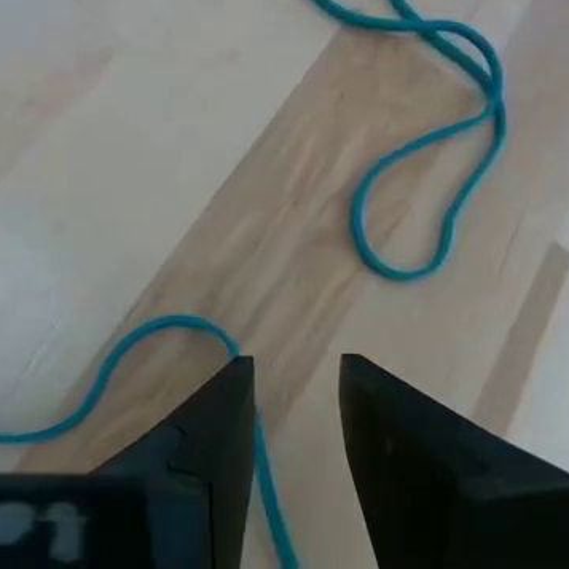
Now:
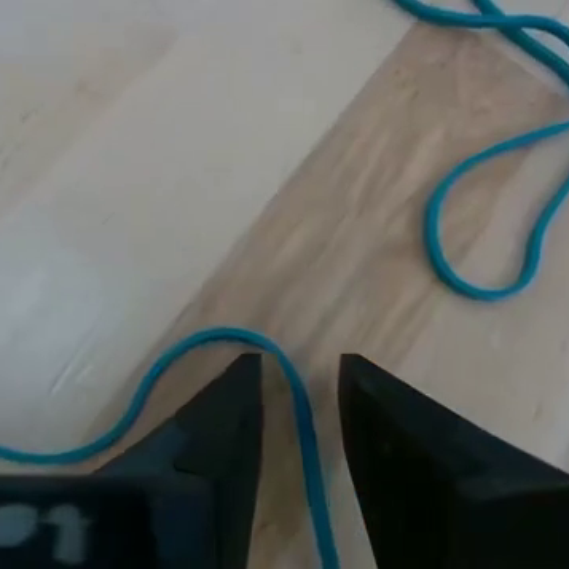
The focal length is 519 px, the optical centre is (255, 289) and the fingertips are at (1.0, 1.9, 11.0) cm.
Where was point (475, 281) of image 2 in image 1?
[395, 263]
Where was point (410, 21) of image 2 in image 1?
[336, 26]
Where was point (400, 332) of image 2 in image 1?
[330, 312]
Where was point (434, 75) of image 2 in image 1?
[358, 76]
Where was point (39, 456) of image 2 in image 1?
[13, 436]
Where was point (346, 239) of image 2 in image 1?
[282, 230]
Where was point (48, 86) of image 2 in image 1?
[0, 98]
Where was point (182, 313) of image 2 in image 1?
[137, 302]
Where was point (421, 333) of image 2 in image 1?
[349, 312]
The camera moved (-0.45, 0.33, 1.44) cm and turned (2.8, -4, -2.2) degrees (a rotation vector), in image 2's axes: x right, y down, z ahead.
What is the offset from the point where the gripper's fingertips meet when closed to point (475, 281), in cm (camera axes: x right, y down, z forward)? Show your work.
Same point in image 1: (395, 263)
Lens distortion: small
Without the rotation = (395, 263) rotated by (-2.8, 4, 2.2) degrees = (435, 294)
Parallax in x = 435 − 475 = -40 px
Pixels from centre = 435 − 255 = 180 px
Depth = (focal length × move right − pixels from centre × move ahead) / parallax = (519 × (-0.45) − 180 × 1.44) / (-40) = (-233.55 − 259.2) / (-40) = -492.75 / (-40) = 12.3 cm
Right of the camera = (x − centre x) × depth / focal length = (475 − 255) × 12.3 / 519 = 5.2 cm
Down from the camera = (y − centre y) × depth / focal length = (281 − 289) × 12.3 / 519 = -0.2 cm
From the fingertips = (right, down, depth) − fingertips = (5.2, -0.2, 12.3) − (1.0, 1.9, 11.0) = (4.2, -2.1, 1.3) cm
Between the fingers? no
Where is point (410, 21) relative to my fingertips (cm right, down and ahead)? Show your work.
Same point in image 1: (336, 26)
Lens distortion: small
Without the rotation = (336, 26) rotated by (-2.8, 4, 2.2) degrees = (381, 58)
Parallax in y = 58 − 21 = 37 px
Pixels from centre = 58 − 289 = -231 px
Depth = (focal length × move down − pixels from centre × move ahead) / parallax = (519 × 0.33 − (-231) × 1.44) / 37 = (171.27 − (-332.64)) / 37 = 503.91 / 37 = 13.6 cm
Right of the camera = (x − centre x) × depth / focal length = (410 − 255) × 13.6 / 519 = 4.1 cm
Down from the camera = (y − centre y) × depth / focal length = (21 − 289) × 13.6 / 519 = -7.0 cm
From the fingertips = (right, down, depth) − fingertips = (4.1, -7.0, 13.6) − (1.0, 1.9, 11.0) = (3.1, -8.9, 2.6) cm
Between the fingers? no
